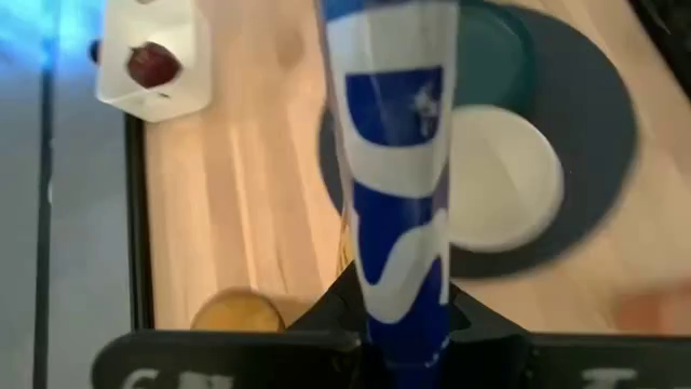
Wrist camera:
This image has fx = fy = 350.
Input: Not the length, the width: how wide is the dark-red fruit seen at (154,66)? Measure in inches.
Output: 2.6 in
